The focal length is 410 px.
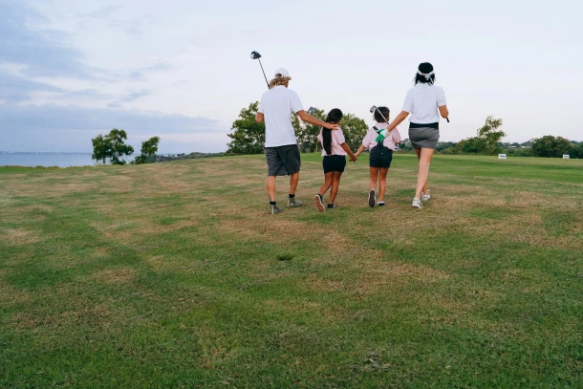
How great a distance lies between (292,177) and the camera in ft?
24.9

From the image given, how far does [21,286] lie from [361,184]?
308 inches

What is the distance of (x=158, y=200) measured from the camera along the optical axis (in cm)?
960

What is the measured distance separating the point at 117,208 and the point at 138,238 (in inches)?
124

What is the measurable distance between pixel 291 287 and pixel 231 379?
4.38 feet

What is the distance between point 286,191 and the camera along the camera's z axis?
32.8ft

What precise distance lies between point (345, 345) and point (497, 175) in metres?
10.3

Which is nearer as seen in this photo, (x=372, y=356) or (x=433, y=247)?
(x=372, y=356)

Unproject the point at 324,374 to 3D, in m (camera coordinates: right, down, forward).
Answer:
(0.19, 1.04, 2.41)

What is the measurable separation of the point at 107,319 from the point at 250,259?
1.63 m

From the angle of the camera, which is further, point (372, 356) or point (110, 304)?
point (110, 304)

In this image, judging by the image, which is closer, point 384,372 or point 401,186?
point 384,372

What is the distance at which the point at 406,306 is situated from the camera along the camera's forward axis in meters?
3.18

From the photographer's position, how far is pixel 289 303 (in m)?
3.34

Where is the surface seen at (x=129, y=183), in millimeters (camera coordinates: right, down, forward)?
(-5491, -360, 14143)

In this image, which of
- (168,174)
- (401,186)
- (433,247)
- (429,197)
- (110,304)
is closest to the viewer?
(110,304)

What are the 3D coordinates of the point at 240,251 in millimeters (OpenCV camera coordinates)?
(-593, 667, 4841)

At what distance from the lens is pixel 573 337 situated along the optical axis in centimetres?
263

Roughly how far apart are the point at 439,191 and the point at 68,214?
7.40 metres

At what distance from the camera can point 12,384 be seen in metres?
2.46

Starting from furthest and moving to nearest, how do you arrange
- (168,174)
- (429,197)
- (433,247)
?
(168,174) → (429,197) → (433,247)

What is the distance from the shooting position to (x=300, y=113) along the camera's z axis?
23.6 ft

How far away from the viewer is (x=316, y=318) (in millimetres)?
3058
